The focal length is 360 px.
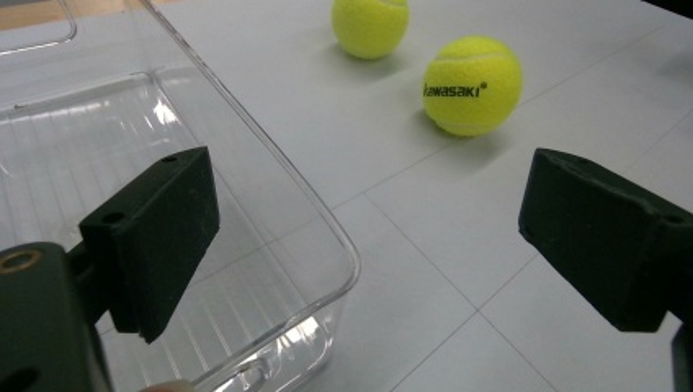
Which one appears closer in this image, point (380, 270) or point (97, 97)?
point (380, 270)

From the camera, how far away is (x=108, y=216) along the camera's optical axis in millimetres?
65

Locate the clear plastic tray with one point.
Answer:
(245, 172)

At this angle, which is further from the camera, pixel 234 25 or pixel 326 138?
pixel 234 25

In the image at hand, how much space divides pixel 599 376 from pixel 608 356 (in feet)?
0.042

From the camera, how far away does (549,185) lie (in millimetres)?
84

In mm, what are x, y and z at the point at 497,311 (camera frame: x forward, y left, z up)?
(179, -77, -58)

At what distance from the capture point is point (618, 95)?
0.327m

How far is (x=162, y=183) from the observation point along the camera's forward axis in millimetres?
75

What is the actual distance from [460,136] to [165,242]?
23.2cm

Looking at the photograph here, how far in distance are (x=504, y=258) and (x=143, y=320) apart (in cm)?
18.3

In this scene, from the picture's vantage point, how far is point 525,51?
0.362 m

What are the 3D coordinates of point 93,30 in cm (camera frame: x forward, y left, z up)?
(30.3, 21.8, 14.3)

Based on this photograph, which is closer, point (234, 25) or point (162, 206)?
point (162, 206)

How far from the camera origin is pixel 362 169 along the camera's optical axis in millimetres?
230

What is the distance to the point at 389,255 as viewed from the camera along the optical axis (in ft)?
0.630

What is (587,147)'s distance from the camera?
272 mm

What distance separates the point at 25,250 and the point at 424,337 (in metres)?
0.152
